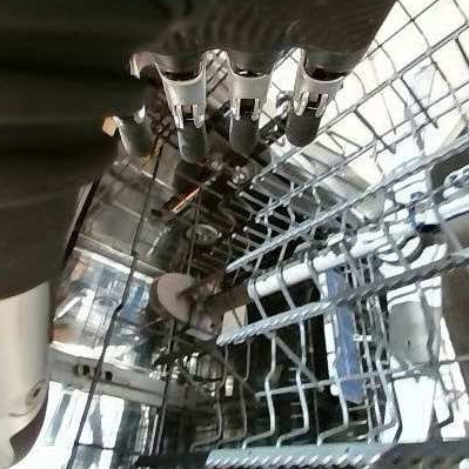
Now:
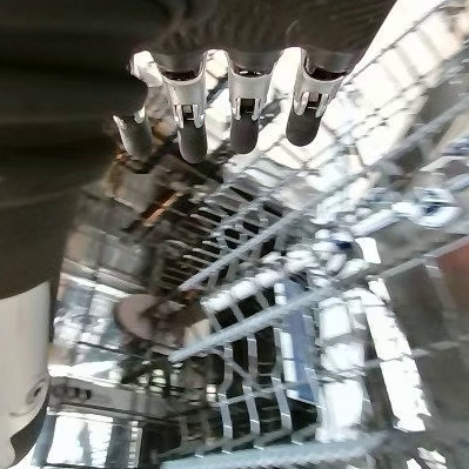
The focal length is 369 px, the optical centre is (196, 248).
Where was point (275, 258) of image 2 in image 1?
[340, 240]
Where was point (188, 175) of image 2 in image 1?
[229, 155]
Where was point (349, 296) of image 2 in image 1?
[427, 286]
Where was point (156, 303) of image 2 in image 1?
[194, 285]
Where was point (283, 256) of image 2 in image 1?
[349, 239]
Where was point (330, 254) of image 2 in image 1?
[407, 238]
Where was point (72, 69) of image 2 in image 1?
on the gripper
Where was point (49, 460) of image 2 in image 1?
[83, 437]
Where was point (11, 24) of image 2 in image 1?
on the gripper
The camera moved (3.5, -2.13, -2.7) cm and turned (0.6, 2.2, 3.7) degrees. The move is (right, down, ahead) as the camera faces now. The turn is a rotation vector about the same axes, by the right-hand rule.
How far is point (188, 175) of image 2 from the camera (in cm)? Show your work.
In image 1: (229, 155)
Lens distortion: small
Without the rotation = (229, 155) rotated by (-0.6, -2.2, -3.7) degrees = (209, 158)
Disparity in x = 209 − 188 = 21 px
Pixels from centre = 209 − 196 = 13 px
Depth = (focal length × move right − pixels from centre × move ahead) / disparity = (369 × 3.5 − 13 × (-2.7)) / 21 = (1291.5 − (-35.1)) / 21 = 1326.6 / 21 = 63.2 cm
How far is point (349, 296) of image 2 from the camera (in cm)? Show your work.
In image 1: (427, 286)
Lens distortion: small
Without the rotation = (427, 286) rotated by (-0.6, -2.2, -3.7) degrees = (410, 275)
Disparity in x = 410 − 349 = 61 px
Pixels from centre = 410 − 196 = 214 px
Depth = (focal length × move right − pixels from centre × move ahead) / disparity = (369 × 3.5 − 214 × (-2.7)) / 61 = (1291.5 − (-577.8)) / 61 = 1869.3 / 61 = 30.6 cm
